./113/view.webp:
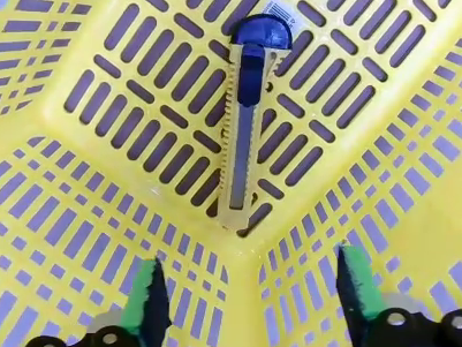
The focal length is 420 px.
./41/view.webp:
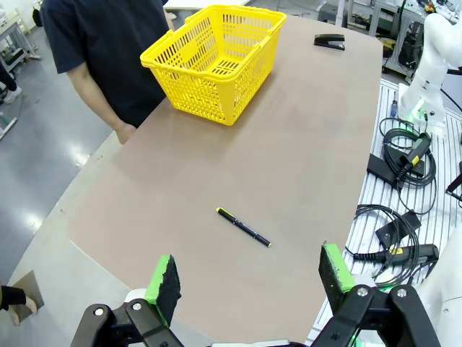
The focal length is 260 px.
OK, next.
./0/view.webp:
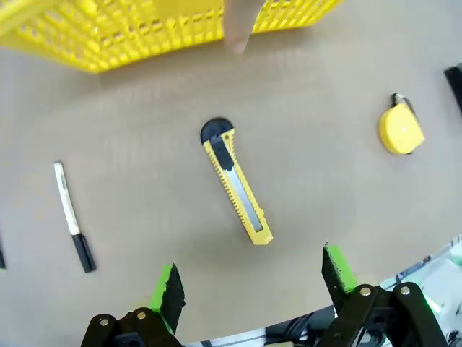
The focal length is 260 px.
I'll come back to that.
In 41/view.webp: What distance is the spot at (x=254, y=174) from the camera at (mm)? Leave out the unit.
585
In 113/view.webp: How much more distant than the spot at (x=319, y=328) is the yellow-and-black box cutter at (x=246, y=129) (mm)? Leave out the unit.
50
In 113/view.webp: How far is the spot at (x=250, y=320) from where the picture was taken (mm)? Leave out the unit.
254
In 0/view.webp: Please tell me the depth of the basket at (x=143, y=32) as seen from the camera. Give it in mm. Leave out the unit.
199
